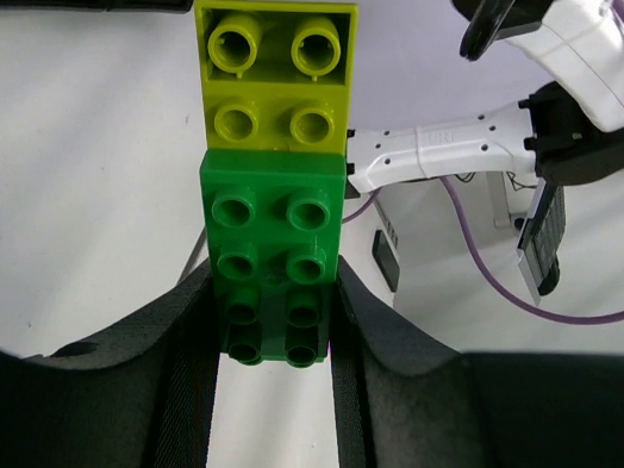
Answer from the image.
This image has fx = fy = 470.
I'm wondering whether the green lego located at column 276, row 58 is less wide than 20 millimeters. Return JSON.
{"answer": false}
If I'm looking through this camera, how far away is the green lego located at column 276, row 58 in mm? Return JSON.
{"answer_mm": 98}
